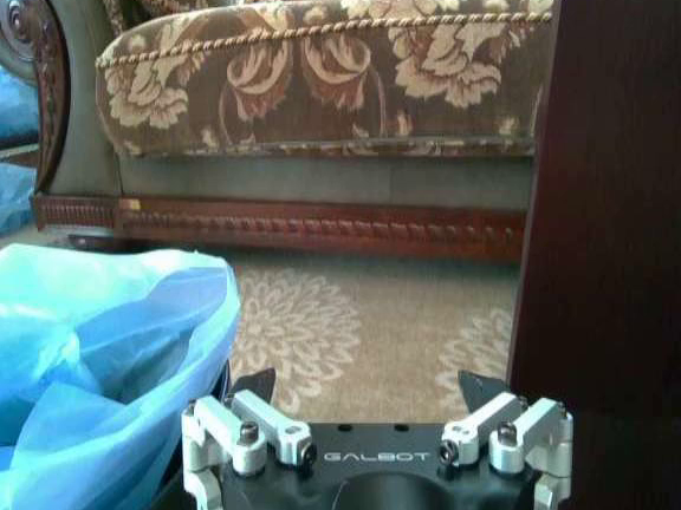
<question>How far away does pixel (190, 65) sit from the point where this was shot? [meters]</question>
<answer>Around 0.767 meters.</answer>
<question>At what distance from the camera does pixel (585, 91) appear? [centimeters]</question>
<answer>Around 40.1 centimeters.</answer>
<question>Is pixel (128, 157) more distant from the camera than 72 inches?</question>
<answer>No.</answer>
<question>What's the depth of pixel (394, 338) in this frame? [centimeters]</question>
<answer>Around 77.9 centimeters.</answer>
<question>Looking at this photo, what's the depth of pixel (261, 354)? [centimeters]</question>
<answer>Around 75.3 centimeters.</answer>
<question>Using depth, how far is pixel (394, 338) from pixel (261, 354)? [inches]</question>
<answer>Around 10.4 inches.</answer>
